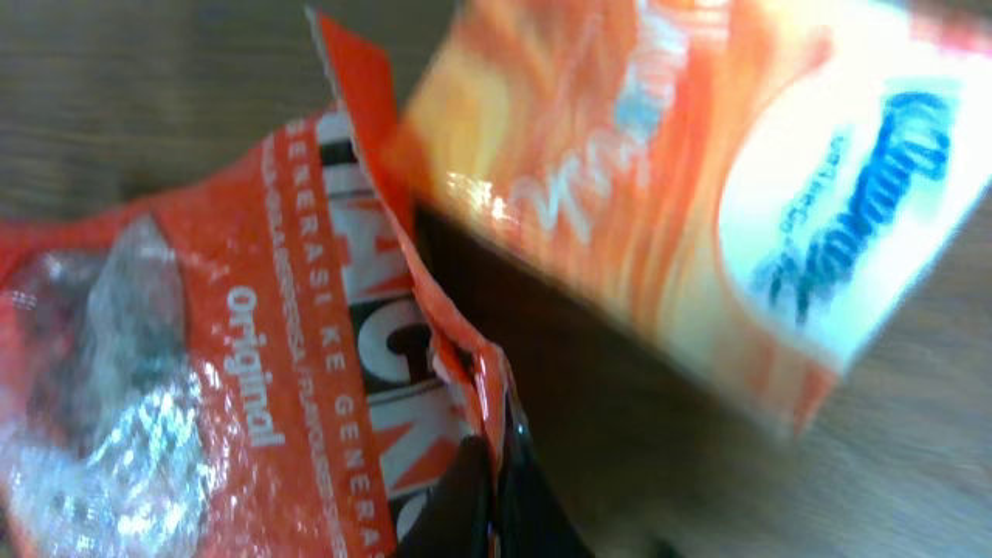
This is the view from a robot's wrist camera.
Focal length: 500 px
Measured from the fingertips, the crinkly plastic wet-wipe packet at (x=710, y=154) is 6.7 centimetres away.
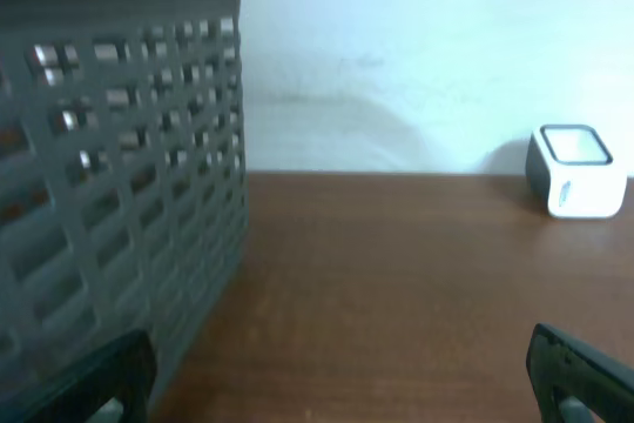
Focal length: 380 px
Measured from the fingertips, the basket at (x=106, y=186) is 15.6 centimetres away.
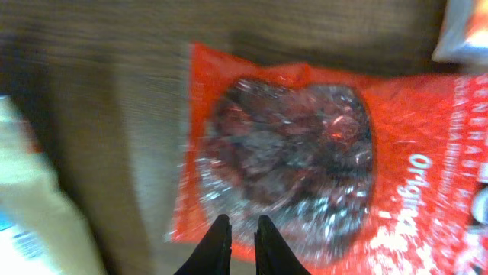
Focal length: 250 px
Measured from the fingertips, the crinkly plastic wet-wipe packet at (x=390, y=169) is 6.0 centimetres away.
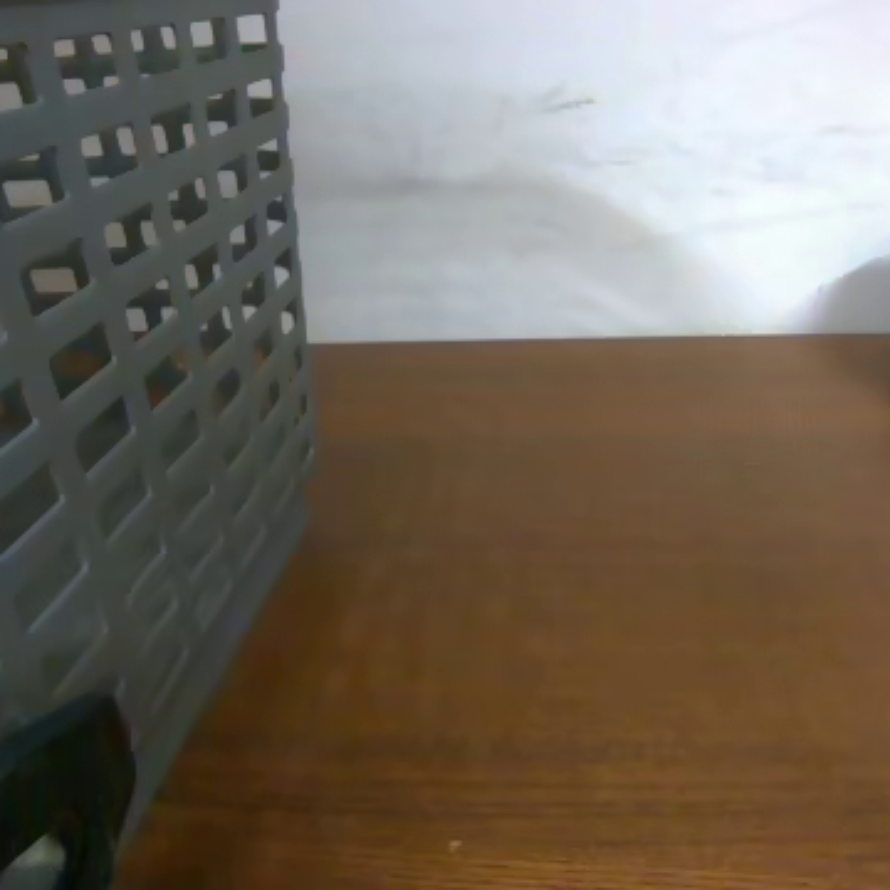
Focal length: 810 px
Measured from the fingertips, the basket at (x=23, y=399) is 16.3 centimetres away.
